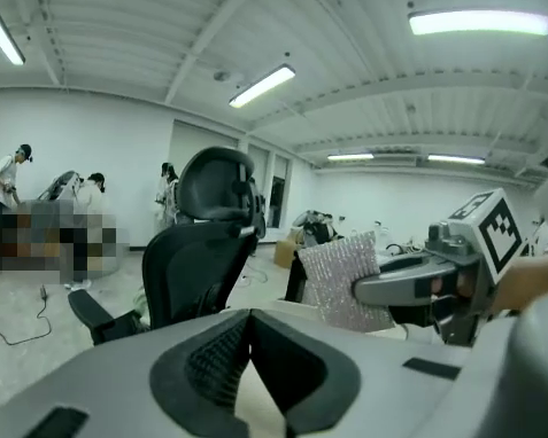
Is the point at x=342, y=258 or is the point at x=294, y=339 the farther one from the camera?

The point at x=342, y=258.

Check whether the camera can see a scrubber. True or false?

True.

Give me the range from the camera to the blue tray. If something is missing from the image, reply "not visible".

not visible

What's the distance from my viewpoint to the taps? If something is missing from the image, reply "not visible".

not visible

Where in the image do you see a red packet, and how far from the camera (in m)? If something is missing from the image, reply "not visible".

not visible

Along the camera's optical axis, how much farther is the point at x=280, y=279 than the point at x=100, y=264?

1.21 meters.

